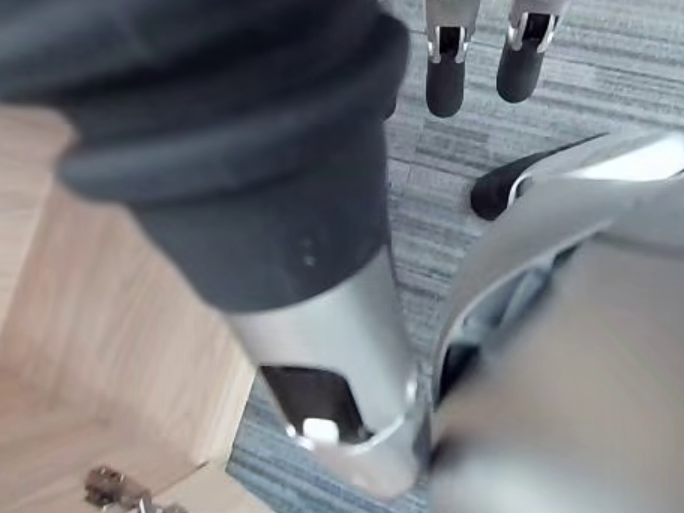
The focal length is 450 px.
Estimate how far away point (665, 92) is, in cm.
54.9
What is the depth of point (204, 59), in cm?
4.3
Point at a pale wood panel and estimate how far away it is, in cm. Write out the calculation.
Position in the image: (12, 332)
Edge pixels: (21, 270), (248, 389)
Size in pixels = √((248 - 21)² + (389 - 270)²) = 256 px
Actual size ≈ 35.9 cm
Depth = focal length · actual size / size in pixels = 450 · 35.9 / 256 = 63.1 cm
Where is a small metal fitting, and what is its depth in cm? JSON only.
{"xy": [119, 495], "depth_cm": 45.1}
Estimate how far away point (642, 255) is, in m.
0.07
